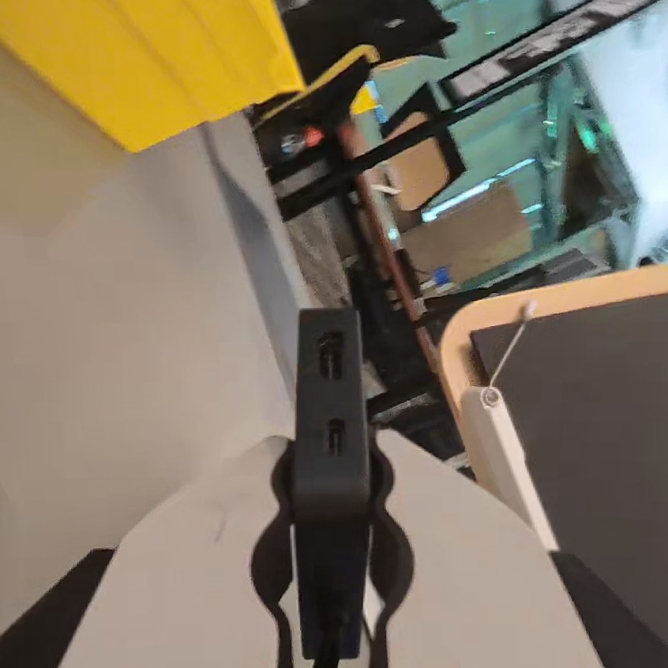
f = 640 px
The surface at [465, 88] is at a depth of 110cm.
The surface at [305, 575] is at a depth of 11cm.
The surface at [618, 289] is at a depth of 48cm.
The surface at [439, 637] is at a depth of 7cm.
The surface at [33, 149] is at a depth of 29cm.
